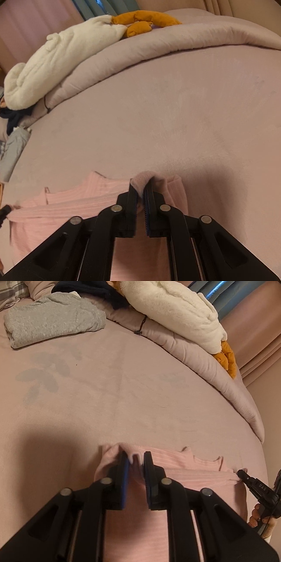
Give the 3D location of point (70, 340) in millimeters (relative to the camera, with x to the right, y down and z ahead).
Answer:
(-135, -160, 198)

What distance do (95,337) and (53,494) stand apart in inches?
11.65

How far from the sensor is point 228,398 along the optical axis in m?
0.481

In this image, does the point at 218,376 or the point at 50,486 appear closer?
the point at 50,486

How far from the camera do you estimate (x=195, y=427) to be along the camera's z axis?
0.870 ft

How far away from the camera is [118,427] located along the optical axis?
171 millimetres

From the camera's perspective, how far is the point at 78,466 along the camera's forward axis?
124 millimetres

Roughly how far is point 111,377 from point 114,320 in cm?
26.1

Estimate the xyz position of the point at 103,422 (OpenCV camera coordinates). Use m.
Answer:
(-0.047, 0.001, 0.163)

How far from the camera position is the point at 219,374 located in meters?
0.420

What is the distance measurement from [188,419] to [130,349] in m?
0.207

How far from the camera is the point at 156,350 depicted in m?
0.350

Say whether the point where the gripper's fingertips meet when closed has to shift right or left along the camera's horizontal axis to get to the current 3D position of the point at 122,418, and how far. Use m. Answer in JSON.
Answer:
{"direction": "left", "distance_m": 0.022}

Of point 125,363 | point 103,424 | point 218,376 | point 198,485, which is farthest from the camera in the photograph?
point 218,376

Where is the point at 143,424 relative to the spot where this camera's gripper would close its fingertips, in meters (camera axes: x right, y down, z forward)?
(0.008, -0.033, 0.065)

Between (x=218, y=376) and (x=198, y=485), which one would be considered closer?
(x=198, y=485)

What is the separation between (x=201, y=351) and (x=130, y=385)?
0.344 metres

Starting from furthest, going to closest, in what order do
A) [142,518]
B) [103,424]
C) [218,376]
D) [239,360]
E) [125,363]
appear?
[239,360] → [218,376] → [125,363] → [103,424] → [142,518]

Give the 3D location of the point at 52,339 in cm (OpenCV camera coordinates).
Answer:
(-16.7, -15.9, 17.6)

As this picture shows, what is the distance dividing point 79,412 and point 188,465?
17.8 centimetres

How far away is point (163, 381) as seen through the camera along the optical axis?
28.1cm

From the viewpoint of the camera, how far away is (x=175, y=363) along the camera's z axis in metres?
0.367

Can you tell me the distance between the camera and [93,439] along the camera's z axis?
146mm

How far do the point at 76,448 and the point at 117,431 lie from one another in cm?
5.7

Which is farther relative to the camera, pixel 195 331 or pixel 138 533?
pixel 195 331

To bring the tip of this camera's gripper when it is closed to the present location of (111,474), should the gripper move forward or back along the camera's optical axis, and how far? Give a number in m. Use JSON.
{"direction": "back", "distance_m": 0.040}

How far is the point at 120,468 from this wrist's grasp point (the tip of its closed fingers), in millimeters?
38
